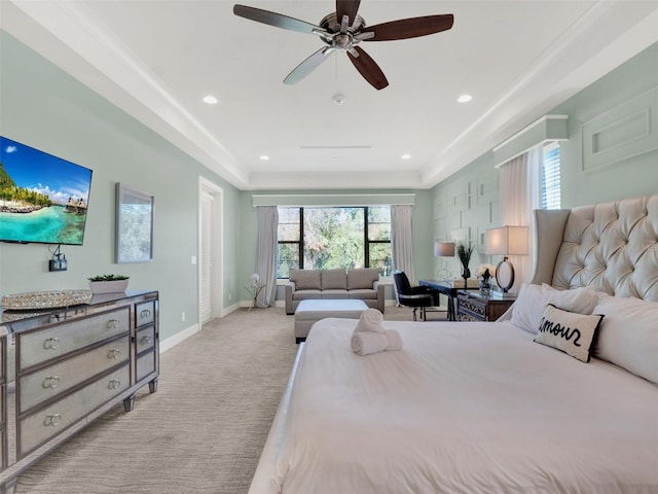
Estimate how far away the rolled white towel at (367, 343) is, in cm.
173.5
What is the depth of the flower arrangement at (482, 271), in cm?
359.2
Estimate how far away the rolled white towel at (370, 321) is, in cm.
188.6
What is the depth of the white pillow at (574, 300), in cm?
190.1
